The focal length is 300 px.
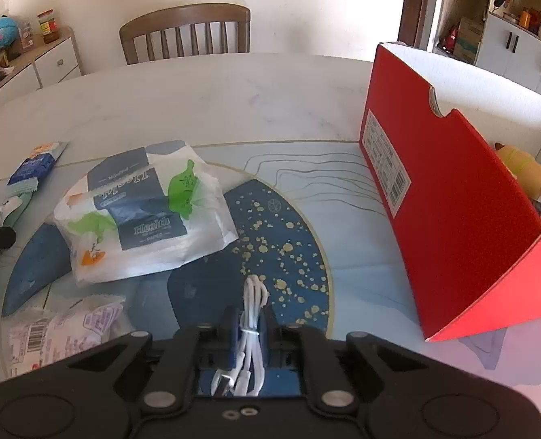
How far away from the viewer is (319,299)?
17.8 centimetres

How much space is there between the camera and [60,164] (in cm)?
26.6

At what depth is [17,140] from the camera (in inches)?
12.30

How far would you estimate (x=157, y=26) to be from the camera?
82.1 cm

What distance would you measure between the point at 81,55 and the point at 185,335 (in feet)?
4.24

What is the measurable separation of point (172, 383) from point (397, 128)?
8.36 inches

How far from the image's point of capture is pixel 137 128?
1.001 feet

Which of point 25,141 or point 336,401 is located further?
point 25,141

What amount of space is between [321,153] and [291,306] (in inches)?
6.18

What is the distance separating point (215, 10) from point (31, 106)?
721mm

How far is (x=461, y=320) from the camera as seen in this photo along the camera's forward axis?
0.13m

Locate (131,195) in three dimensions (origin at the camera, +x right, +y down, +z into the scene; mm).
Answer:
(-84, -16, 170)

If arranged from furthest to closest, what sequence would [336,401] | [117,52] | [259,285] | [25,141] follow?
1. [117,52]
2. [25,141]
3. [259,285]
4. [336,401]

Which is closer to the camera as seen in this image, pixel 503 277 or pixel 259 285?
pixel 503 277

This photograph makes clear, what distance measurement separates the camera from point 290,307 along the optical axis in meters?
0.17

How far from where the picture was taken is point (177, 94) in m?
0.36

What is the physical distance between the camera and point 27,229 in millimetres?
206

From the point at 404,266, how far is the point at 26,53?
4.257ft

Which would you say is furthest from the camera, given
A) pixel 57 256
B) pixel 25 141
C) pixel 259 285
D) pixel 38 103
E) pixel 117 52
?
pixel 117 52

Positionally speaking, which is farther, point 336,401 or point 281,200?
point 281,200

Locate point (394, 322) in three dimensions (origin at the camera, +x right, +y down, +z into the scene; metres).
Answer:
(0.078, 0.062, 0.169)

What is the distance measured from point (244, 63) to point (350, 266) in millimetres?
382

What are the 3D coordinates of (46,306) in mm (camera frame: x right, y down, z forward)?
(-156, 58, 161)
